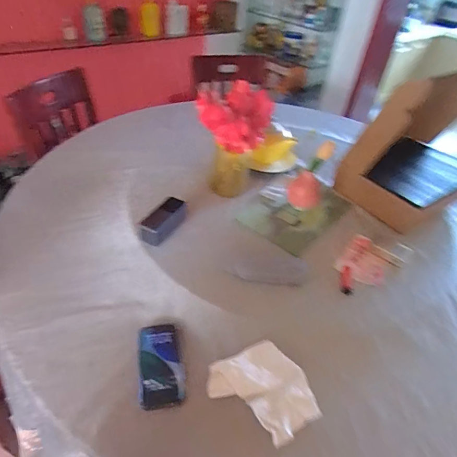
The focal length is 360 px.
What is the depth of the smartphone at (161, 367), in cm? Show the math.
Opposite edges: (160, 324), (163, 408)
Actual size across the line of sight ~ 14.7 cm
Size in pixels = sqrt((163 - 160)**2 + (408 - 324)**2) = 84 px
Depth = focal length * actual size / size in pixels = 360 * 14.7 / 84 = 63.0 cm
